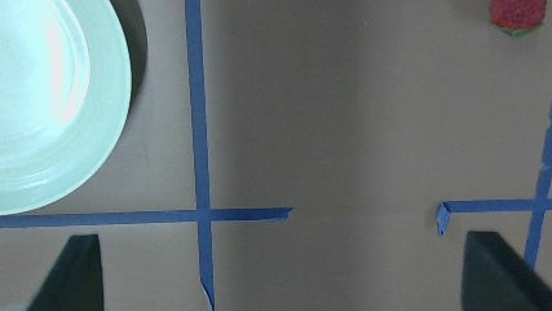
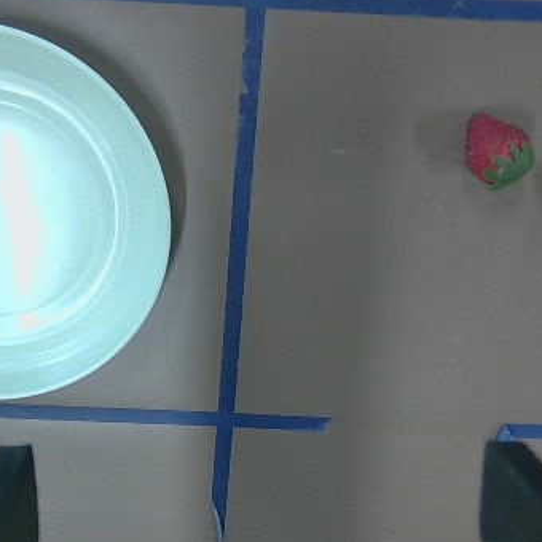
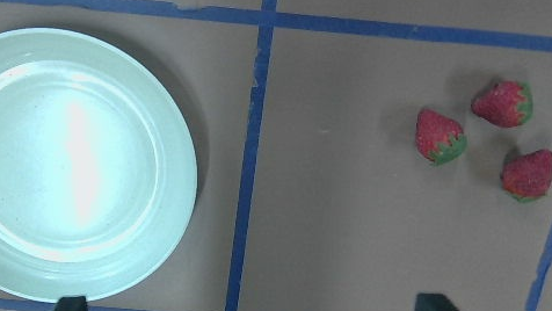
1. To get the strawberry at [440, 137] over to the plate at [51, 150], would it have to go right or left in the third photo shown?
Left.
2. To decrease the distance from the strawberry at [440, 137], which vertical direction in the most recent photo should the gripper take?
Up.
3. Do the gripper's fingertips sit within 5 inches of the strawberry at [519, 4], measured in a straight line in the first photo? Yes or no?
No.
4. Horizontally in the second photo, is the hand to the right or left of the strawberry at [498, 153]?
Left.
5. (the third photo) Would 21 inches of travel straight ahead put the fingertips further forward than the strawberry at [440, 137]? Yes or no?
Yes.
